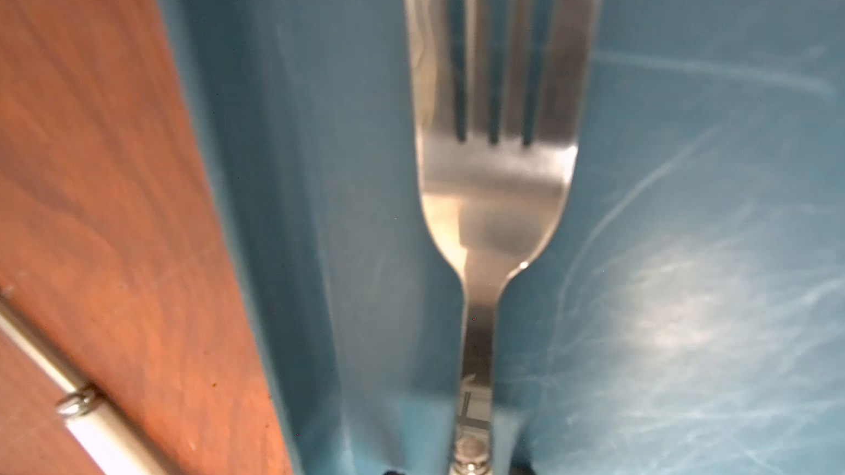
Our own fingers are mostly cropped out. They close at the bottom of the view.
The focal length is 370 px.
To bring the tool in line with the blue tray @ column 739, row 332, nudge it right.
